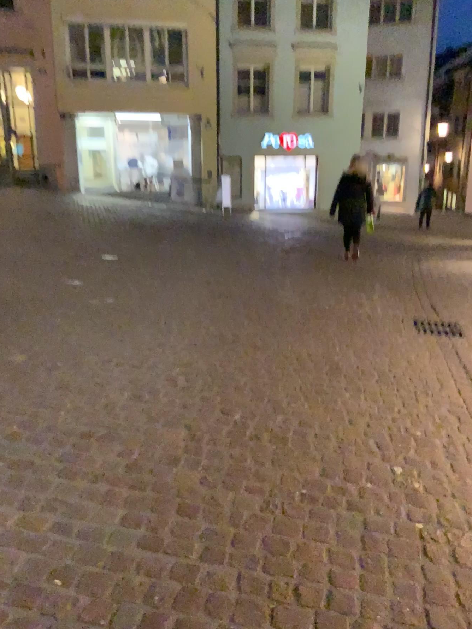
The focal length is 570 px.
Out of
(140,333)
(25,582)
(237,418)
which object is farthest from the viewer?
(140,333)

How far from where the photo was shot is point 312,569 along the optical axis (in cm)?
186

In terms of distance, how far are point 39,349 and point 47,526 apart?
6.21ft

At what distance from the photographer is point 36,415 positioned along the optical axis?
2.78 metres

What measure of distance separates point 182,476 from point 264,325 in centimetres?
231

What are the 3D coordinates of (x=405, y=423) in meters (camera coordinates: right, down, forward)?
(0.88, 0.57, 2.98)

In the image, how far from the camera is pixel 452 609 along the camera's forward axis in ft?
5.73

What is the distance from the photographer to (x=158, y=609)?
1.65 m

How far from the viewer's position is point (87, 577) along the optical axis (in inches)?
69.3

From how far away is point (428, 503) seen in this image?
7.41 ft

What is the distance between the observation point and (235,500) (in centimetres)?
221

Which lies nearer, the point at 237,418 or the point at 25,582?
the point at 25,582

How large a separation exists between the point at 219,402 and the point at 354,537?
121cm

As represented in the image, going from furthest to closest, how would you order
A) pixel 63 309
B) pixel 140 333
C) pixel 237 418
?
pixel 63 309 > pixel 140 333 > pixel 237 418

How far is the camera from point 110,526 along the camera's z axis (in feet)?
6.55

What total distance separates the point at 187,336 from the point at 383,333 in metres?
1.55

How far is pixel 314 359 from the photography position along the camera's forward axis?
12.5 feet

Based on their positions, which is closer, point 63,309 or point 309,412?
point 309,412

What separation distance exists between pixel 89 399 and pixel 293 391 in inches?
45.1

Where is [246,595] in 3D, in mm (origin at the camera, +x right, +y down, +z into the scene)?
(30, 851, 1728)

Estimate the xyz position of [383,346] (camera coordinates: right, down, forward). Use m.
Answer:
(1.09, 0.24, 4.17)

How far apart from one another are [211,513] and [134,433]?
0.69 metres

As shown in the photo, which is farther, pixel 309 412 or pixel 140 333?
pixel 140 333
